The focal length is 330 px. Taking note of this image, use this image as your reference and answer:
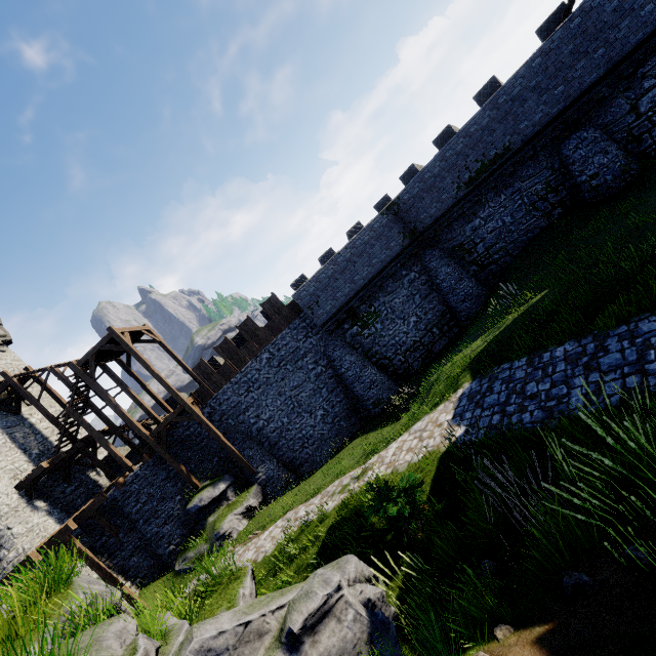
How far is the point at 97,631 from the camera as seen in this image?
4.20m

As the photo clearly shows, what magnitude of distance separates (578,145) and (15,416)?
35451mm

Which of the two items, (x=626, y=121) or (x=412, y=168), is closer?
(x=626, y=121)

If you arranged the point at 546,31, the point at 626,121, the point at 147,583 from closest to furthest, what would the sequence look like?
the point at 626,121 < the point at 546,31 < the point at 147,583

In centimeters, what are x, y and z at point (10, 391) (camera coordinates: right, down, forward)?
(-2129, 423, 2202)

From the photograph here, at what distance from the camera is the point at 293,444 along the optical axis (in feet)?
68.7

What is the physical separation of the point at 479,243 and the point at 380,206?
8252mm

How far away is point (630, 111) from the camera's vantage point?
1359 cm

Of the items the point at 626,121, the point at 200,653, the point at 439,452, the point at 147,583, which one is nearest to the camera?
the point at 200,653

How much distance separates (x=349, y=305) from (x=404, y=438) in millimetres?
10817

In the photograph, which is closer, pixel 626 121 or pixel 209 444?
pixel 626 121

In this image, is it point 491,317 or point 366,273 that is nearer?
point 491,317

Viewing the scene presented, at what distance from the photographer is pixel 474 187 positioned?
56.6ft

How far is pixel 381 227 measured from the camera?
65.7ft

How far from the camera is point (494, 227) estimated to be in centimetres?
1825

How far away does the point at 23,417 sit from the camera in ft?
72.8

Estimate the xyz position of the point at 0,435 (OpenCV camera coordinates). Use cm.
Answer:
(-2016, 659, 2019)

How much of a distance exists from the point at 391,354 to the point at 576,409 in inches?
570

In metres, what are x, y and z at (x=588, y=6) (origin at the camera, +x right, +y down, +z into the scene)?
(9.86, -12.15, 12.40)

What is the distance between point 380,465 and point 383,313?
11.9m

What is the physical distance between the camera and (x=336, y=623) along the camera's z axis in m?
3.95

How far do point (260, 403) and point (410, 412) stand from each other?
9.77 metres

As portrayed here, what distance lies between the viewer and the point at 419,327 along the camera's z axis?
68.8ft
